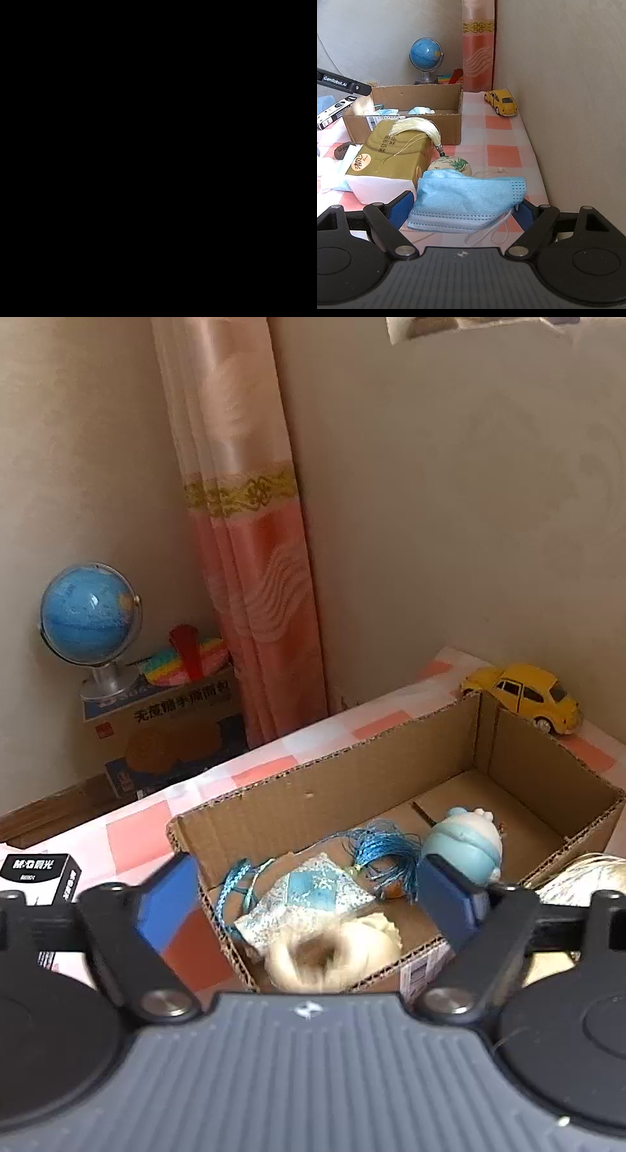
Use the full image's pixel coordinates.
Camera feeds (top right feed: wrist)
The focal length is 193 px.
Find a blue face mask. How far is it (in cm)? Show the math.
Position in the image: (466, 201)
Opposite edges: (416, 197), (514, 208)
Apparent size = sqrt((514 - 416)^2 + (208 - 197)^2) = 99 px
Real size ≈ 6.0 cm
Depth = focal length * real size / apparent size = 193 * 6.0 / 99 = 11.7 cm
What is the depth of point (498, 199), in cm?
11.2
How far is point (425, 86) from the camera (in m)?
0.404
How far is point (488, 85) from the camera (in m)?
0.919
